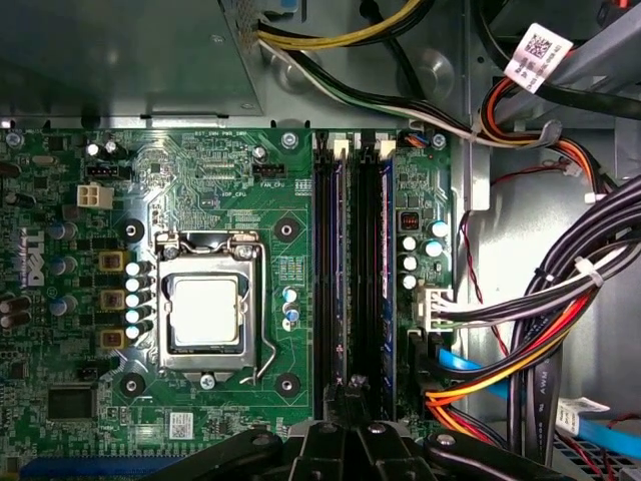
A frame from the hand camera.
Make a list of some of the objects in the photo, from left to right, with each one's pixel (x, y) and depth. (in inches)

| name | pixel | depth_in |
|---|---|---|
| white power connector | [93, 195] | 7.1 |
| green motherboard | [157, 287] | 7.3 |
| silver CPU processor | [211, 296] | 7.4 |
| blue RAM stick | [388, 341] | 6.7 |
| white power connector | [425, 317] | 6.8 |
| white power connector | [572, 168] | 8.2 |
| black cable bundle | [620, 210] | 5.4 |
| blue flat cable | [625, 444] | 6.2 |

